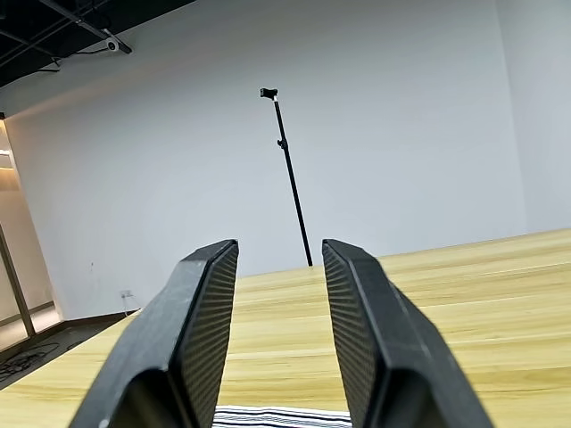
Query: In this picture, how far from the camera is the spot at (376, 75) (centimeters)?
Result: 176.4 cm.
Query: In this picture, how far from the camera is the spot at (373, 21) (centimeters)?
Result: 171.3 cm.
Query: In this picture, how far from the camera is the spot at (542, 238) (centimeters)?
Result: 71.1 cm.
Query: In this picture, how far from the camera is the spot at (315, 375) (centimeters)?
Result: 40.2 cm.
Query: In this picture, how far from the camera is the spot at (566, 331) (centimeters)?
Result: 36.6 cm.
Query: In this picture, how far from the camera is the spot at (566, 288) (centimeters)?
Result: 46.4 cm.
